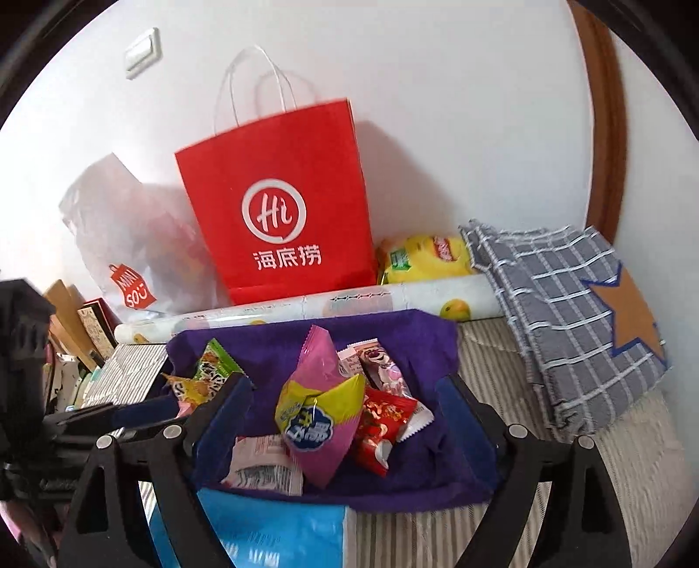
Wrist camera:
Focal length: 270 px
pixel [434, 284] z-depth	32.1 cm
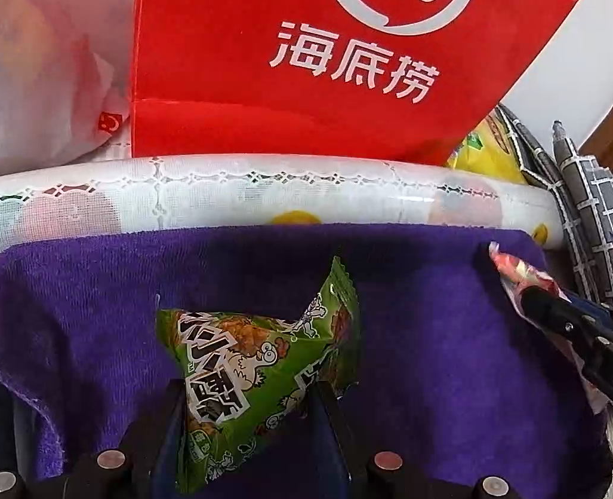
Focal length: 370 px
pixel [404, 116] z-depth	21.2 cm
